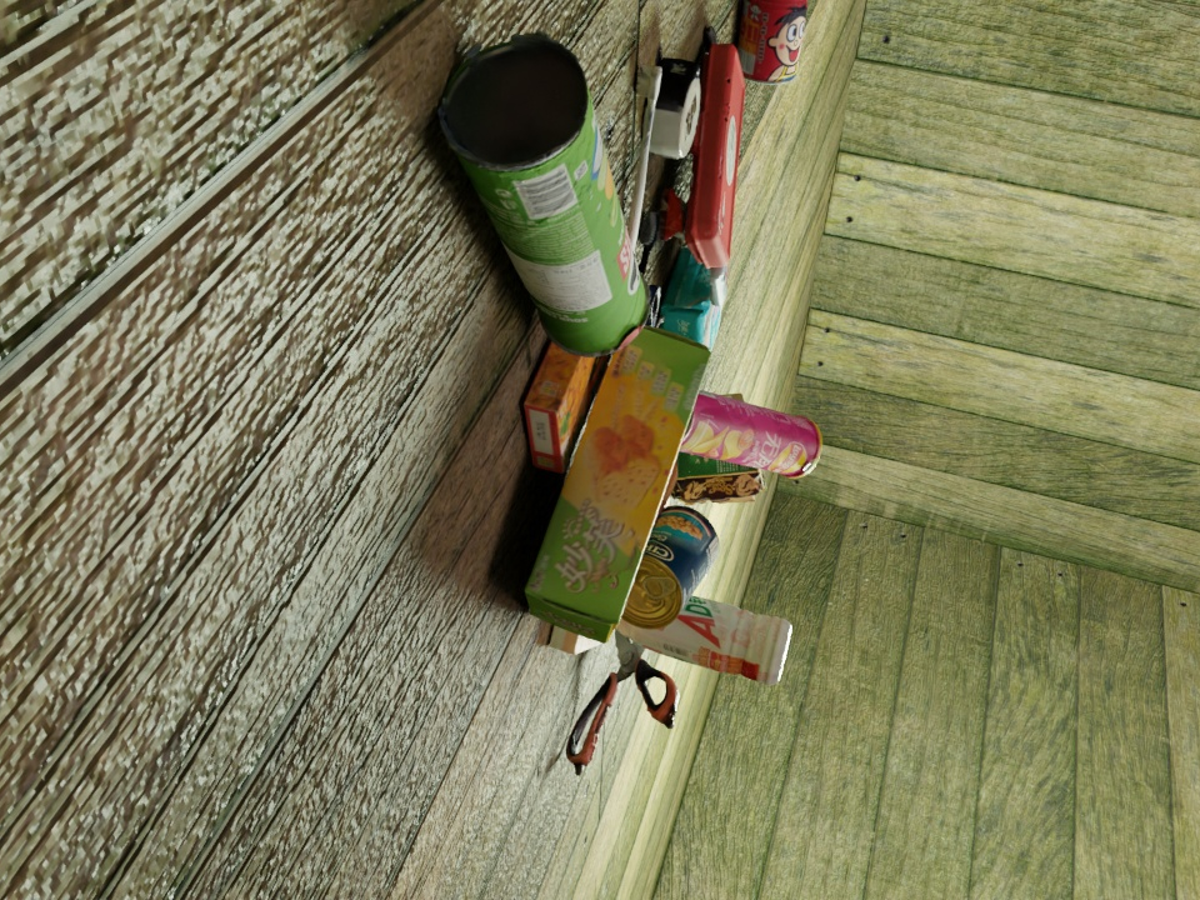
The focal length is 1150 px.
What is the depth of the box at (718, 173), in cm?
106.5
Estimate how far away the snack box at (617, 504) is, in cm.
85.2
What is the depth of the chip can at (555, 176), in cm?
61.5
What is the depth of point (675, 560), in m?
1.021
